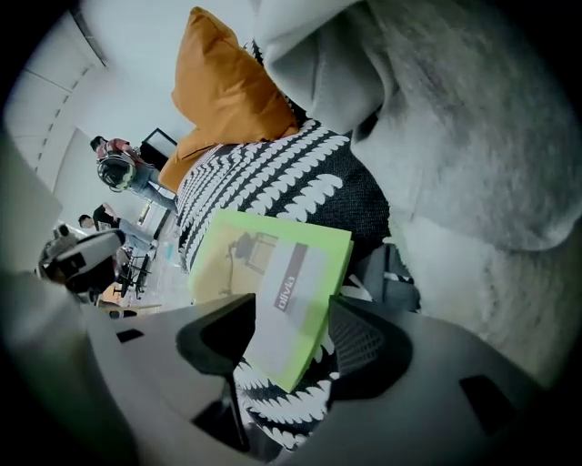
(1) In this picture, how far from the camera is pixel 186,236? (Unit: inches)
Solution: approximately 15.0 inches
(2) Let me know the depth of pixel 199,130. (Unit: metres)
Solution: approximately 0.629 metres
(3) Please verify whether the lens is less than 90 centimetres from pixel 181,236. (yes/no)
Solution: yes
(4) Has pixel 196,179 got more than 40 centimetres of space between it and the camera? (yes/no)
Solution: yes
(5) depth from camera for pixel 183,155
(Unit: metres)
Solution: approximately 0.704 metres
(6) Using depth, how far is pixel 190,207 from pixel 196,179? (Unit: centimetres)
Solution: approximately 18.1 centimetres
